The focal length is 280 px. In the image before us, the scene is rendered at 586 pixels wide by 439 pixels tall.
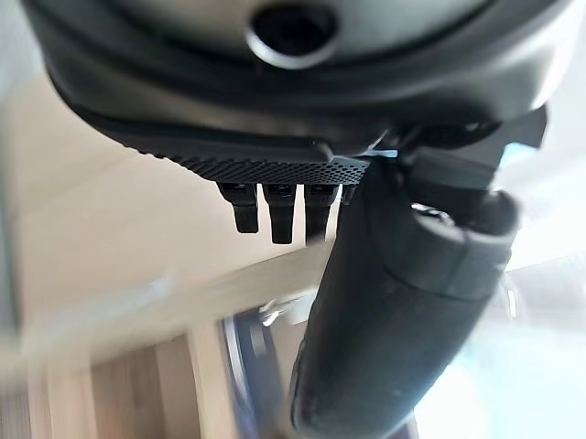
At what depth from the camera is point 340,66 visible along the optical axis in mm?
45

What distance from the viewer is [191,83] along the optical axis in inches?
1.89

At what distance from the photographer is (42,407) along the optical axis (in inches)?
23.76

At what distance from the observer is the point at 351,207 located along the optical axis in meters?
0.069

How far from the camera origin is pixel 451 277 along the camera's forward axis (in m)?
0.056

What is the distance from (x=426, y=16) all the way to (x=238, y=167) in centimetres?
5.9

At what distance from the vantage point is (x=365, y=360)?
7.0 centimetres

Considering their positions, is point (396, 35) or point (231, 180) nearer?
point (396, 35)

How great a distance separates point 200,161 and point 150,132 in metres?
0.020

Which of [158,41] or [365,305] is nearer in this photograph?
[158,41]

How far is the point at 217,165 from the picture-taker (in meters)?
0.084

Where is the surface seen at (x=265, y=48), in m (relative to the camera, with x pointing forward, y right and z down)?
(0.044, -0.006, -0.029)

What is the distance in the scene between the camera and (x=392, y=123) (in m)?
0.052

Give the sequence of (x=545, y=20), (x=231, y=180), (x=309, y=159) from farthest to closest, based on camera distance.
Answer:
(x=231, y=180)
(x=309, y=159)
(x=545, y=20)

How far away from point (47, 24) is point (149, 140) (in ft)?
0.075

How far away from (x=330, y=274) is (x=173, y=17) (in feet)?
0.201

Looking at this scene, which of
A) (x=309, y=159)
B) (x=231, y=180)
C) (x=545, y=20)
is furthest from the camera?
(x=231, y=180)

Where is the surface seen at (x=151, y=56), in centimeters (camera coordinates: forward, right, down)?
(4.5, -2.5, -2.8)

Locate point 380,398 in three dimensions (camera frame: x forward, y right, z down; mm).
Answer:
(73, 20, 44)

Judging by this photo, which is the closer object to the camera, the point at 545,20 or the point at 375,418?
the point at 545,20

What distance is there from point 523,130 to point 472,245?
2.3 cm

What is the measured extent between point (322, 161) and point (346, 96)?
18mm

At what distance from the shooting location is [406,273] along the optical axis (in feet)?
0.189
